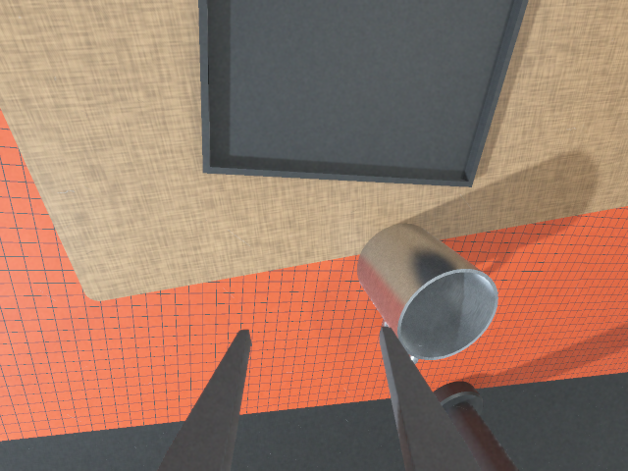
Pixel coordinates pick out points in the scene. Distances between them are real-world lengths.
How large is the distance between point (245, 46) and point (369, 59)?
0.097 m

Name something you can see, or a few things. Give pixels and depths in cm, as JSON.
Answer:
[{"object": "mug", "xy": [438, 305], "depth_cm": 33.4}, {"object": "tray", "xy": [352, 86], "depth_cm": 26.5}]

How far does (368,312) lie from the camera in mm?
373

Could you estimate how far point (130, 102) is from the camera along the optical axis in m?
0.237

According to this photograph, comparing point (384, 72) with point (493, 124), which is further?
point (493, 124)

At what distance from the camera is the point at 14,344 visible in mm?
293

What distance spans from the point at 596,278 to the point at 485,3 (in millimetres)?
390

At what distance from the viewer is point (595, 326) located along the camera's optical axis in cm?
48.5

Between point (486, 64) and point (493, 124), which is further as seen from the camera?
point (493, 124)

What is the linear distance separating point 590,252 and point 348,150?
1.191 feet

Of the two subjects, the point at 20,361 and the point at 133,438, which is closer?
the point at 20,361

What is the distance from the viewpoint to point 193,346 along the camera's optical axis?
337 millimetres

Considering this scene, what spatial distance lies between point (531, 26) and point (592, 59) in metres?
0.080

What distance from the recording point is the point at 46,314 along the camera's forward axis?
0.945 ft

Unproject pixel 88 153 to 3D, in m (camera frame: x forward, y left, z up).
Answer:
(0.245, 0.170, 0.062)

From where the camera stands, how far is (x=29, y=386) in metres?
0.313

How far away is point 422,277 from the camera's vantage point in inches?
9.96

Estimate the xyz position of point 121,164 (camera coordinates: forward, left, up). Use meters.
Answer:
(0.252, 0.150, 0.055)
